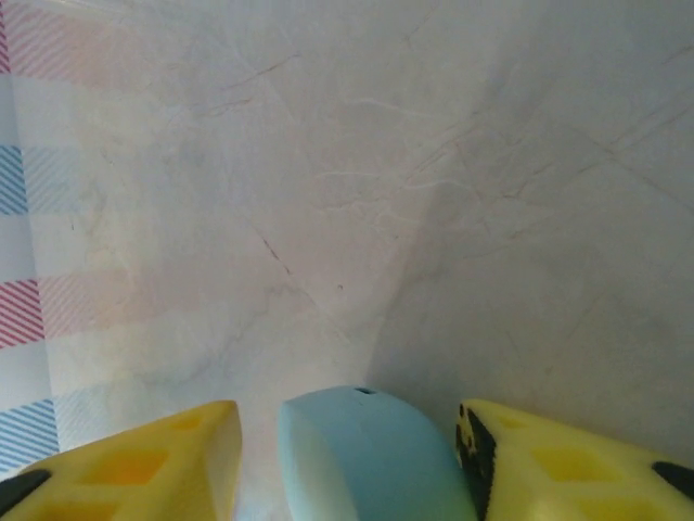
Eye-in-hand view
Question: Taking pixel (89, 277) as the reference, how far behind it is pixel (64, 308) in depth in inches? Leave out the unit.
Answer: 3

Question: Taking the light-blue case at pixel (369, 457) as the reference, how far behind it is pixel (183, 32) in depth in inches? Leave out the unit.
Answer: 4

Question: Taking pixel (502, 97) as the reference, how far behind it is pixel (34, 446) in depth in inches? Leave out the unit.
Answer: 20

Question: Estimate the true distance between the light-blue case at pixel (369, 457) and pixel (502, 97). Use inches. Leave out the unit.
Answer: 3

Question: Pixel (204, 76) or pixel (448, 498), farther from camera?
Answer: pixel (204, 76)

